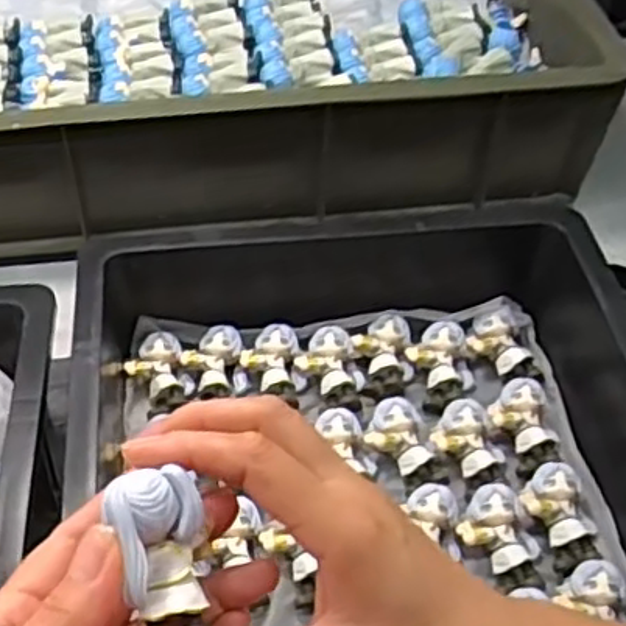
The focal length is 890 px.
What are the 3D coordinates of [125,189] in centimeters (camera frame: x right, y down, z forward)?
(-13.0, -8.4, 61.6)

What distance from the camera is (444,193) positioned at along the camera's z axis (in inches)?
25.64

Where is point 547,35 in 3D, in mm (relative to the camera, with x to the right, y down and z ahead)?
(171, -203, 706)

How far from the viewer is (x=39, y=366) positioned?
1.479 ft

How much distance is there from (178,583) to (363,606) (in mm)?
58

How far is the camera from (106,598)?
243mm

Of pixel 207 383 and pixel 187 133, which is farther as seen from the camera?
pixel 187 133

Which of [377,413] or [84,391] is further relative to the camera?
[377,413]

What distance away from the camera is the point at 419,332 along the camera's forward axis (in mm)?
561

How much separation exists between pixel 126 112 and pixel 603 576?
39.3 centimetres

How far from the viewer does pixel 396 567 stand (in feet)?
0.903

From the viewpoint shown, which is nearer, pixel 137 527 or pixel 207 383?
pixel 137 527

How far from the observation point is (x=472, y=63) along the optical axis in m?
0.667

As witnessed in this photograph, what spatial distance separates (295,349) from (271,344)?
0.015 m

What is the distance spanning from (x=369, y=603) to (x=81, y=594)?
88 millimetres

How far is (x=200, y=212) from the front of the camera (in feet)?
2.094

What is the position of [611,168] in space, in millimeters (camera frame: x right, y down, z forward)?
(214, -102, 684)

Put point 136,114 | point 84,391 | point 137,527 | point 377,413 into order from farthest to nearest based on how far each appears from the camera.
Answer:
point 136,114 → point 377,413 → point 84,391 → point 137,527

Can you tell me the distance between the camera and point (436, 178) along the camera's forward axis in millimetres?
646

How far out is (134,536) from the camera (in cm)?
25.7

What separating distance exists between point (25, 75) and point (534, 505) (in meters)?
0.463

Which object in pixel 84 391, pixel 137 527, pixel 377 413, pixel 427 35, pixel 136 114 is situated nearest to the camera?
pixel 137 527

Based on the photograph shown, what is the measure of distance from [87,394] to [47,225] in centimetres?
20.8
